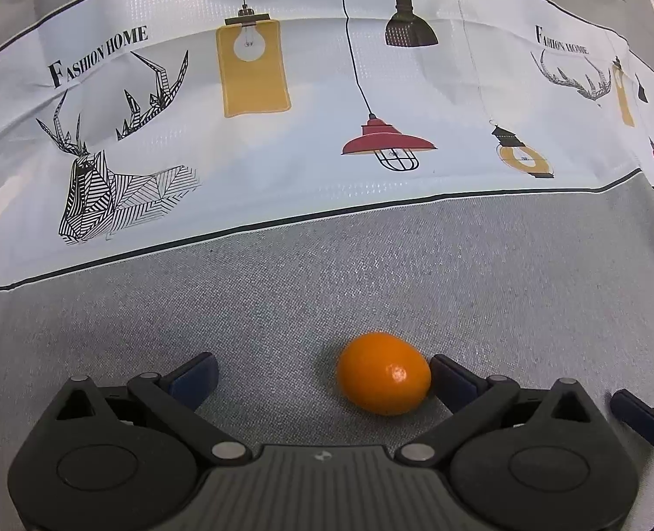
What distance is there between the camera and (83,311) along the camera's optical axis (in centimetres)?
15.5

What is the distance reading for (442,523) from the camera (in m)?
0.038

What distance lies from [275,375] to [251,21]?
0.298m

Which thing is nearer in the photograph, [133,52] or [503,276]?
[503,276]

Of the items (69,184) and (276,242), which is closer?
(276,242)

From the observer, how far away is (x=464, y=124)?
27.2 centimetres

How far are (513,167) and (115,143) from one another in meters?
0.358

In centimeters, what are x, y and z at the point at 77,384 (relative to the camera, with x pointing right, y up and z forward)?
(-7.8, -3.6, 7.3)

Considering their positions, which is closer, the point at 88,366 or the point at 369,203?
the point at 88,366

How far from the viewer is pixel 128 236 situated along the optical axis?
18.8cm

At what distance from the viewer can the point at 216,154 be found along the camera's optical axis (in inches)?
9.07

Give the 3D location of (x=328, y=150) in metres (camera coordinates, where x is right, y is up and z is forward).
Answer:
(0.001, 0.088, 0.235)

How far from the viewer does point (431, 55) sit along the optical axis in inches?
10.86

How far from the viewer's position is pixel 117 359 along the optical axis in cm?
14.2

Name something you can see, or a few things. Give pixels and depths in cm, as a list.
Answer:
- bright orange kumquat (383,372): 12.3 cm

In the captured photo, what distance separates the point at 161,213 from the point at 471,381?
0.207 m

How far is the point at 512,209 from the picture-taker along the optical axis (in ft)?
0.697

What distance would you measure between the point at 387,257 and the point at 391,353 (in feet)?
0.235
